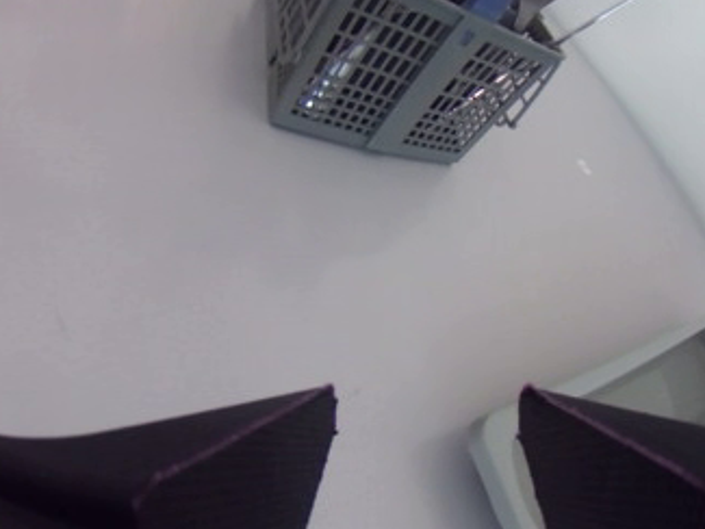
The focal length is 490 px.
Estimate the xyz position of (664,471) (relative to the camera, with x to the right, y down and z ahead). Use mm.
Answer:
(39, 27, 51)

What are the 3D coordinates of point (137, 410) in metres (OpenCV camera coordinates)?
(-0.087, 0.057, 0.178)

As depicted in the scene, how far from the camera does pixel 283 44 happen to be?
0.888 feet

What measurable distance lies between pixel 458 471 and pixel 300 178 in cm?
18.0

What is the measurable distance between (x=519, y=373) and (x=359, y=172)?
0.517ft

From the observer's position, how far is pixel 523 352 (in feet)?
0.94

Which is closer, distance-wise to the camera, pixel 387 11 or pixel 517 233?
pixel 387 11

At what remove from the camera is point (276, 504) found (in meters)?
0.09

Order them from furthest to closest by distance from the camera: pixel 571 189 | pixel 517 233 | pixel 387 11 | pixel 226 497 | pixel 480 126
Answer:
1. pixel 571 189
2. pixel 517 233
3. pixel 480 126
4. pixel 387 11
5. pixel 226 497

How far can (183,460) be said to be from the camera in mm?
61

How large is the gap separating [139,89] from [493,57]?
0.675 feet

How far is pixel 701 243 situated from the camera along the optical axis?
21.50 inches

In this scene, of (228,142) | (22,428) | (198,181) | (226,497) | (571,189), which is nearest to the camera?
(226,497)

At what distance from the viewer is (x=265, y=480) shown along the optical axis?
0.08m

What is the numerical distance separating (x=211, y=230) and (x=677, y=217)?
58.2cm

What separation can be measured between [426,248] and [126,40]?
238 mm

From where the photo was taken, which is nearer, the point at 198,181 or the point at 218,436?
the point at 218,436

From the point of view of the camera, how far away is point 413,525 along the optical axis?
0.20 metres

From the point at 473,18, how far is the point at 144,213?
191 millimetres

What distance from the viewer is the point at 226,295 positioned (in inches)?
8.77

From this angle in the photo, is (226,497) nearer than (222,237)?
Yes

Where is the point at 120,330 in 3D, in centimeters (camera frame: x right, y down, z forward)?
(-9.9, 2.7, 19.1)

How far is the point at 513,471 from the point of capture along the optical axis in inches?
7.82
